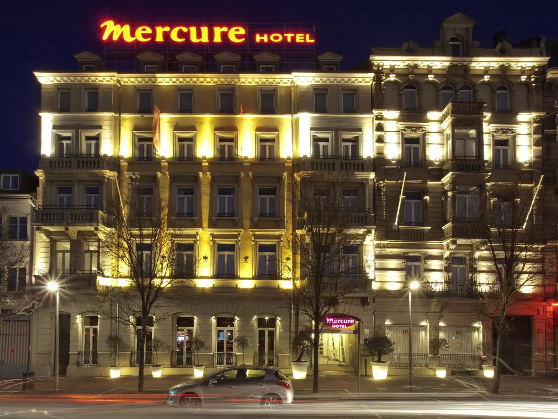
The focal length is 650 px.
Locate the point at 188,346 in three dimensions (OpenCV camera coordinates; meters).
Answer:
(-5.55, 8.43, 39.98)

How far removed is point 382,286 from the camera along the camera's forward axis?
40.5m

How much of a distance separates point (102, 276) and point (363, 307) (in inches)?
625

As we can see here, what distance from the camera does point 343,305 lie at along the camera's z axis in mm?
39910

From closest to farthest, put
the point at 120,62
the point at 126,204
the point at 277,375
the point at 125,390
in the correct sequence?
the point at 277,375 → the point at 125,390 → the point at 126,204 → the point at 120,62

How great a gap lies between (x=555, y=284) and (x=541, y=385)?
7.48 metres

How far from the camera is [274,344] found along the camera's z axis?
39937 mm

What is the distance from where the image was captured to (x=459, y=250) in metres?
40.7

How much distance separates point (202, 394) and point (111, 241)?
12402mm

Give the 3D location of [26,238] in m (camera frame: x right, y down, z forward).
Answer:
(-15.63, 1.80, 40.18)

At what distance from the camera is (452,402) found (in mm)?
25340

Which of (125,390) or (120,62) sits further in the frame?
(120,62)

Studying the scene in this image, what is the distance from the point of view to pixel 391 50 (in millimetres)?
41720

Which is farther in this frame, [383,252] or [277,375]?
[383,252]

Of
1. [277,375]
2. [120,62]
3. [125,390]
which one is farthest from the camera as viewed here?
[120,62]

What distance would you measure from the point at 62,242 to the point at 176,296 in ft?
26.1

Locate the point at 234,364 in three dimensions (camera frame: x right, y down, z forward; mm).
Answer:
(-2686, 9374, 39572)

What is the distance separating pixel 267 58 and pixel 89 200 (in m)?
14.6

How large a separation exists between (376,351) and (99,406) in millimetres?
18394

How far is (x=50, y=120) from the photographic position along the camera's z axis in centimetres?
4075

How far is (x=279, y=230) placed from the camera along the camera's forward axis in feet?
132

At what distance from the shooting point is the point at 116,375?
125 feet

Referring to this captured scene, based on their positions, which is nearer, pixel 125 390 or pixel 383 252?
pixel 125 390
